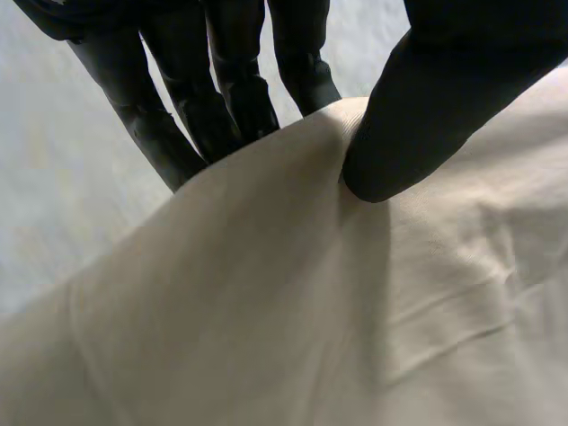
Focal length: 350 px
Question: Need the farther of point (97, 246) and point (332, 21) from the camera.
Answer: point (332, 21)

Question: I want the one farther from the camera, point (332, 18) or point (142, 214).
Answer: point (332, 18)

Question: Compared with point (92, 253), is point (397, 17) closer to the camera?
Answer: no

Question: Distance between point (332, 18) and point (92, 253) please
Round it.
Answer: ~0.75 m

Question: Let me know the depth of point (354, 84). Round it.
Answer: ~0.85 m

